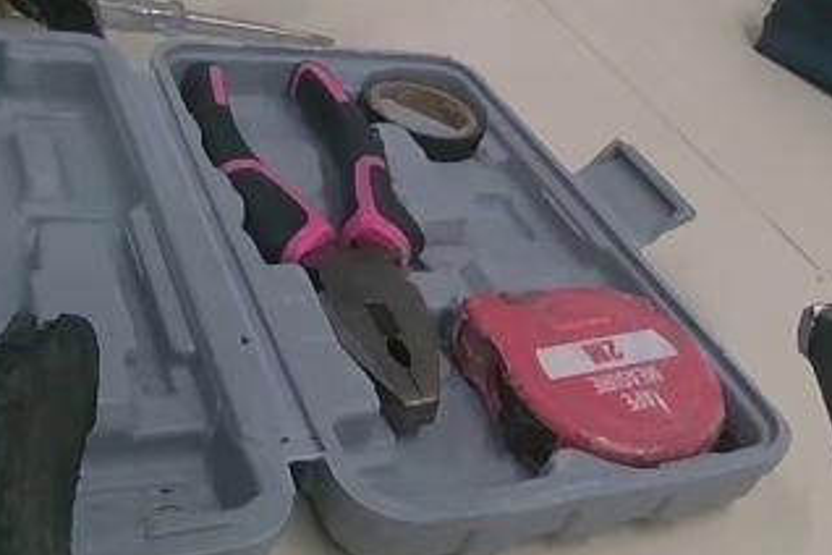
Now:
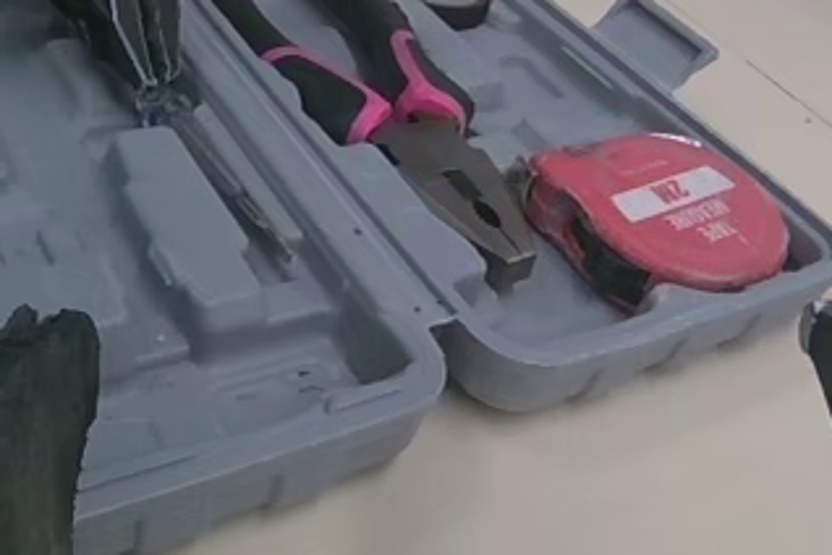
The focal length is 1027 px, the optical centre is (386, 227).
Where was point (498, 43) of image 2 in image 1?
[480, 178]
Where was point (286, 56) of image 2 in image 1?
[243, 168]
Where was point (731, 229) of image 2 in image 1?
[659, 399]
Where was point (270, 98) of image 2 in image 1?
[210, 208]
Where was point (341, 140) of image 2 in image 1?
[272, 258]
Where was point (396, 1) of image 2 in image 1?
[378, 127]
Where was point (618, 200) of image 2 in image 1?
[542, 354]
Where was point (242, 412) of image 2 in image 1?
[78, 523]
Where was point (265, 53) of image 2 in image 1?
[224, 164]
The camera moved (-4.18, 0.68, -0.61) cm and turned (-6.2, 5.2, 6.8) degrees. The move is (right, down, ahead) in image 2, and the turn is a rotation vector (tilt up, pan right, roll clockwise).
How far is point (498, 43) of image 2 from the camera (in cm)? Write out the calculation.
In image 1: (480, 178)
Lens distortion: small
Corrected for the turn = (480, 178) rotated by (6.2, -5.2, -6.8) degrees = (374, 61)
Parallax in x = 374 - 498 = -124 px
Pixels from centre = 374 - 386 = -12 px
Depth = (focal length * move right - pixels from centre * move ahead) / parallax = (1027 * (-4.18) - (-12) * (-0.61)) / (-124) = (-4292.86 - 7.32) / (-124) = -4300.18 / (-124) = 34.7 cm
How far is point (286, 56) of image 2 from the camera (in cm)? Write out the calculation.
In image 1: (243, 168)
Lens distortion: small
Corrected for the turn = (243, 168) rotated by (6.2, -5.2, -6.8) degrees = (132, 77)
Parallax in x = 132 - 286 = -154 px
Pixels from centre = 132 - 386 = -254 px
Depth = (focal length * move right - pixels from centre * move ahead) / parallax = (1027 * (-4.18) - (-254) * (-0.61)) / (-154) = (-4292.86 - 154.94) / (-154) = -4447.8 / (-154) = 28.9 cm
